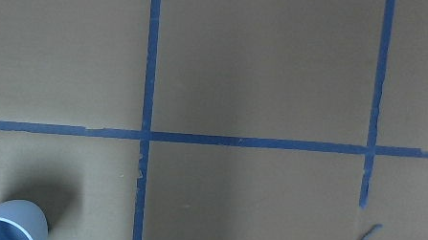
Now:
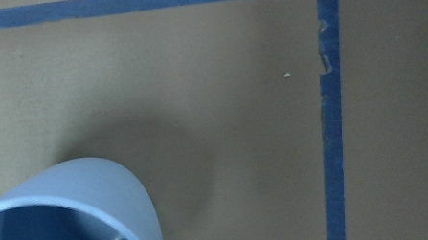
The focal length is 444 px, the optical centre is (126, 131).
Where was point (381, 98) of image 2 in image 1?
[163, 194]
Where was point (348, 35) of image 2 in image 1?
[151, 162]
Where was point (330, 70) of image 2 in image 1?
[142, 177]
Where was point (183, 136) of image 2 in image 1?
[70, 196]
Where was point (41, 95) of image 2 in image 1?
[4, 164]
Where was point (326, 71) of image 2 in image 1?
[139, 177]
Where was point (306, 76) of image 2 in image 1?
[131, 177]
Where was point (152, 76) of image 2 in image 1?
[60, 165]
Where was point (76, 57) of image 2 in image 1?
[24, 150]
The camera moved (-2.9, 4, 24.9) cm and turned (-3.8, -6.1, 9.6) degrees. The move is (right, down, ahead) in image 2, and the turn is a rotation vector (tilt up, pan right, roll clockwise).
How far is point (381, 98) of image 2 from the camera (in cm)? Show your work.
Match in image 1: (163, 194)
Lens distortion: small
Without the rotation = (163, 194) rotated by (3.8, 6.1, -9.6) degrees = (218, 154)
Shift in x = 218 − 381 = -163 px
Pixels from centre = 218 − 126 = 92 px
Depth = (focal length × move right − pixels from centre × move ahead) / shift = (444 × (-2.9) − 92 × 24.9) / (-163) = (-1287.6 − 2290.8) / (-163) = -3578.4 / (-163) = 22.0 cm
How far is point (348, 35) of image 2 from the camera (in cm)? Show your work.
Match in image 1: (151, 162)
Lens distortion: small
Without the rotation = (151, 162) rotated by (3.8, 6.1, -9.6) degrees = (201, 124)
Shift in x = 201 − 348 = -147 px
Pixels from centre = 201 − 126 = 75 px
Depth = (focal length × move right − pixels from centre × move ahead) / shift = (444 × (-2.9) − 75 × 24.9) / (-147) = (-1287.6 − 1867.5) / (-147) = -3155.1 / (-147) = 21.5 cm
